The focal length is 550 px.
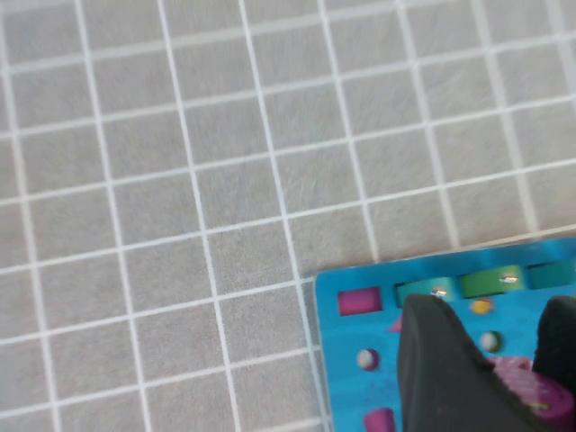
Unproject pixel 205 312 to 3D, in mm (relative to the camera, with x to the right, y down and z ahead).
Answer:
(-50, 55, 329)

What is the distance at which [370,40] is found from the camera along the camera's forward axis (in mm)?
365

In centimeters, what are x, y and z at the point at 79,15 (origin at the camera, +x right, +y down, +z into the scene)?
(-13.7, -13.5, 36.2)

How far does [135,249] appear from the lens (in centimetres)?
33.5

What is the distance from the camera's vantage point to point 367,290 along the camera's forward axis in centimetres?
32.4

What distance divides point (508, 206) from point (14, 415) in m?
0.320

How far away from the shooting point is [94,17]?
0.362 meters

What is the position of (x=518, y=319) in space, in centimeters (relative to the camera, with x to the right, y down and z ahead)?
(13.5, 5.8, 32.6)

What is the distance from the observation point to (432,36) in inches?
14.45

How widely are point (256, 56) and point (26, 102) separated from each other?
0.149 meters

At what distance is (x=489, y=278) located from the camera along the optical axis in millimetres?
309

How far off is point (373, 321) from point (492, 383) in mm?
250

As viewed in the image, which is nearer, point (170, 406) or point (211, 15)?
point (170, 406)

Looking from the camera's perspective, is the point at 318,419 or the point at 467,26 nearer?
the point at 318,419

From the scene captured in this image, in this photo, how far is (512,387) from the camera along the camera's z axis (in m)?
0.110

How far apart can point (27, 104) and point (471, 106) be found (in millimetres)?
284

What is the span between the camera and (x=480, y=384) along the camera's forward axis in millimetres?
75

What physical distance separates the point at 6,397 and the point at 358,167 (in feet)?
0.818

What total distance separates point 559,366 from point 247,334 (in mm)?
234

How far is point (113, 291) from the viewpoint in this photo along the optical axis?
13.00 inches
